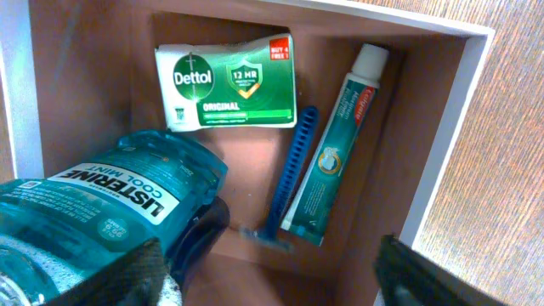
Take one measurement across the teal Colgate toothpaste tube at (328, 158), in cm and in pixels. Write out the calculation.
True size: about 14.4 cm
Edges: (300, 236), (370, 45)
Size in the image = sqrt((370 - 300)^2 + (236 - 45)^2) = 203 px
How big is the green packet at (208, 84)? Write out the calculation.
True size: about 8.5 cm
Edges: (160, 87), (294, 80)
Size in the image = sqrt((294 - 160)^2 + (87 - 80)^2) = 134 px
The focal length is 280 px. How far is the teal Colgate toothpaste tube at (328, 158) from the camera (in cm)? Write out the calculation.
Depth = focal length * true size / size in the image = 280 * 14.4 / 203 = 19.9 cm
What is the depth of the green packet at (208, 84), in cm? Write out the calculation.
Depth = focal length * true size / size in the image = 280 * 8.5 / 134 = 17.8 cm
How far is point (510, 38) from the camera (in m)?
0.17
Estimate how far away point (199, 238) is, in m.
0.18
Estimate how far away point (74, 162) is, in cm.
17.5
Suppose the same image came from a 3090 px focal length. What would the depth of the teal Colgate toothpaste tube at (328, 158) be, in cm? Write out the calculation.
Depth = focal length * true size / size in the image = 3090 * 14.4 / 203 = 219.2 cm
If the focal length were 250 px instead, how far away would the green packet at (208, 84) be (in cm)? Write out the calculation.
Depth = focal length * true size / size in the image = 250 * 8.5 / 134 = 15.9 cm
